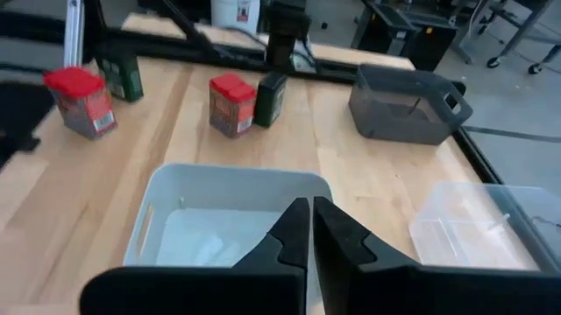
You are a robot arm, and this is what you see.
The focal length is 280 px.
Query: If I exchange the positions of the lid at (x=71, y=80) and the red boxy spice at (x=232, y=93), which way does the red boxy spice at (x=232, y=93) travel in this photo, right or left?
1. left
2. right
Result: 1
Query: Coming at the lid at (x=71, y=80) from the side opposite the gripper: is that from the right or left in the image?
1. left
2. right
Result: 1
